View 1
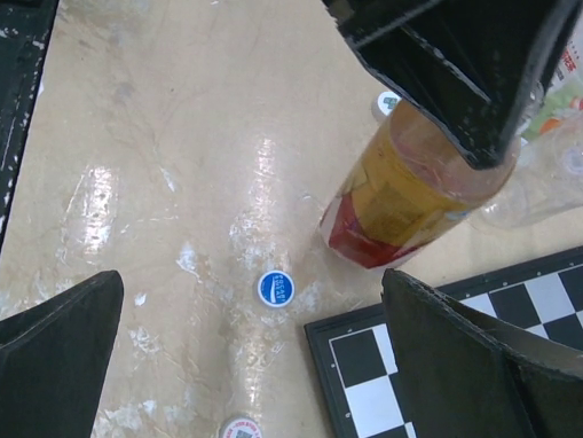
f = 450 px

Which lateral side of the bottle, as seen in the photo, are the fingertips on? Left
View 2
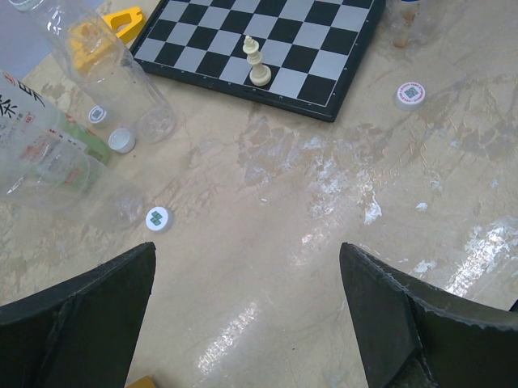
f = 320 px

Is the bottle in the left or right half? Left
